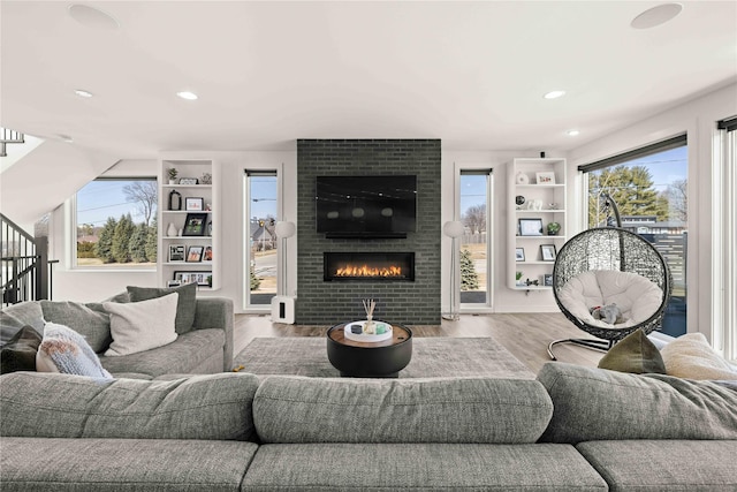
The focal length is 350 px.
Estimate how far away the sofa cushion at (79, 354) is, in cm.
120.9
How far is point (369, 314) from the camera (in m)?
2.865
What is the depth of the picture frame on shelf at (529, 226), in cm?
536.3
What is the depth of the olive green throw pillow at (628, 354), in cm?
116.6
